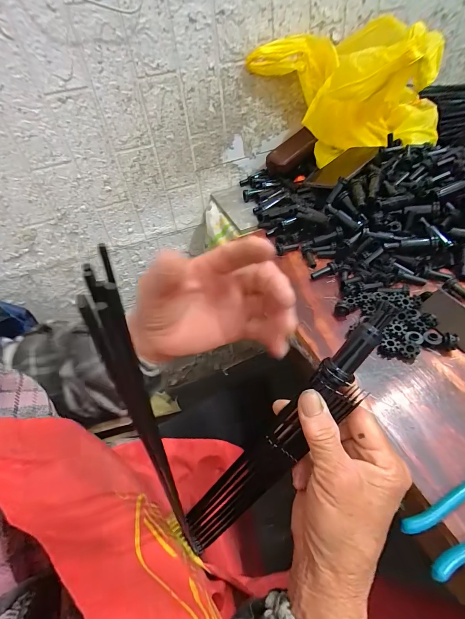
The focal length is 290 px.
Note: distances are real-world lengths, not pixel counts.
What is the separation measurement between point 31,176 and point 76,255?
180 millimetres

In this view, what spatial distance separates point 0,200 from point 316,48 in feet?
2.19

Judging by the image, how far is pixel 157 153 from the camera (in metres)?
0.61

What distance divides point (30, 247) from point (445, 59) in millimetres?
1060

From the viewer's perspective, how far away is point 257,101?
604mm

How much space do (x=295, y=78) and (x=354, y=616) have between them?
2.554ft

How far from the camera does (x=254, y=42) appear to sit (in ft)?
1.75

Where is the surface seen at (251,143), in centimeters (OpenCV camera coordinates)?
(4.2, -37.5, 65.4)

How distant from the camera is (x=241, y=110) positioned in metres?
0.61

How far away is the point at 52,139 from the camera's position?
20.92 inches

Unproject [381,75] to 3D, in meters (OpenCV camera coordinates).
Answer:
(0.201, -0.318, 0.392)

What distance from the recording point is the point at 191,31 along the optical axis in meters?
0.50

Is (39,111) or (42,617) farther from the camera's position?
(39,111)

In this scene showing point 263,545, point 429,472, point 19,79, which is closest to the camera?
point 429,472

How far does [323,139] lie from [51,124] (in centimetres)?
52.2

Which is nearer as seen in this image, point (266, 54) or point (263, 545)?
point (263, 545)

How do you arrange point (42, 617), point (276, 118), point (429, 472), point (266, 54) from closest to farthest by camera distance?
point (42, 617), point (429, 472), point (266, 54), point (276, 118)

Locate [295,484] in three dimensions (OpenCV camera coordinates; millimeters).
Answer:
(49, 134, 221)

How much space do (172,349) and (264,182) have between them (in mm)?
537

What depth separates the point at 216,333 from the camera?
25.4 centimetres

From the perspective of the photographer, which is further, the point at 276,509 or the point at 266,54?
the point at 266,54

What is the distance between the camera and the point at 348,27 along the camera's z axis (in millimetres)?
573

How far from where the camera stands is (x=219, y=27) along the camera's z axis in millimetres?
505
